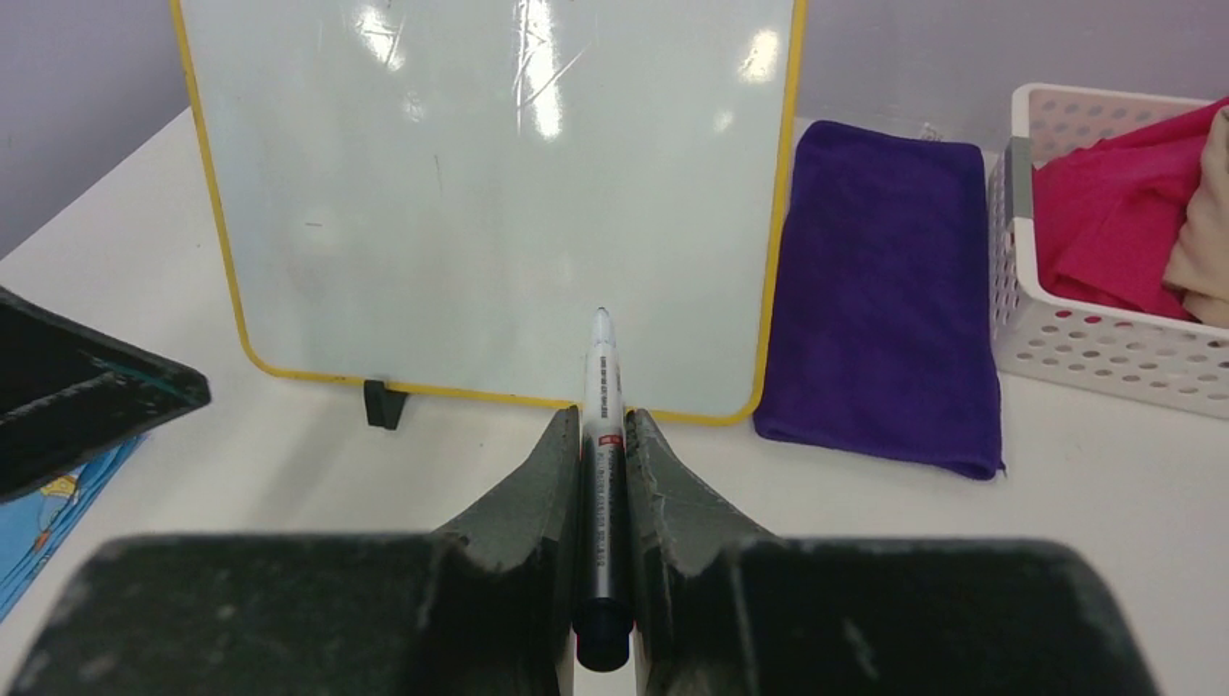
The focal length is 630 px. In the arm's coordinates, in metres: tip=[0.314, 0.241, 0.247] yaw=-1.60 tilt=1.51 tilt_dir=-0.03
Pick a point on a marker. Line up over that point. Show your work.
Marker: at (603, 587)
Where the gripper would land: (604, 420)
Error right in the picture ≈ 0.002 m
Error up in the picture ≈ -0.046 m
Picture right, in the arm's axes = (cos(yaw), sin(yaw)) = (cos(-1.60), sin(-1.60)) = (-0.029, -1.000)
Picture up, in the arm's axes = (-sin(yaw), cos(yaw)) = (1.000, -0.029)
Move = error right × picture right + error up × picture up = 0.002 × (-0.029, -1.000) + (-0.046) × (1.000, -0.029) = (-0.046, -0.001) m
New position = tip + move = (0.314, 0.241) + (-0.046, -0.001) = (0.268, 0.240) m
Distance to move = √((-0.046)² + (-0.001)²) = 0.046 m
Already lined up (within 0.02 m)? 0.046 ≥ 0.02, so no
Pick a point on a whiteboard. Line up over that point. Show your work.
Whiteboard: at (497, 166)
Where the gripper would land: (604, 420)
Error right in the picture ≈ -0.068 m
Error up in the picture ≈ 0.210 m
Picture right, in the arm's axes = (cos(yaw), sin(yaw)) = (cos(-1.60), sin(-1.60)) = (-0.029, -1.000)
Picture up, in the arm's axes = (-sin(yaw), cos(yaw)) = (1.000, -0.029)
Move = error right × picture right + error up × picture up = -0.068 × (-0.029, -1.000) + 0.210 × (1.000, -0.029) = (0.212, 0.062) m
New position = tip + move = (0.314, 0.241) + (0.212, 0.062) = (0.526, 0.303) m
Distance to move = √(0.212² + 0.062²) = 0.221 m
Already lined up (within 0.02 m)? 0.221 ≥ 0.02, so no
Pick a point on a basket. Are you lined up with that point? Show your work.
Basket: at (1150, 358)
Where the gripper would land: (604, 420)
Error right in the picture ≈ 0.297 m
Error up in the picture ≈ 0.132 m
Picture right, in the arm's axes = (cos(yaw), sin(yaw)) = (cos(-1.60), sin(-1.60)) = (-0.029, -1.000)
Picture up, in the arm's axes = (-sin(yaw), cos(yaw)) = (1.000, -0.029)
Move = error right × picture right + error up × picture up = 0.297 × (-0.029, -1.000) + 0.132 × (1.000, -0.029) = (0.123, -0.301) m
New position = tip + move = (0.314, 0.241) + (0.123, -0.301) = (0.437, -0.060) m
Distance to move = √(0.123² + (-0.301)²) = 0.325 m
Lined up (within 0.02 m)? 0.325 ≥ 0.02, so no
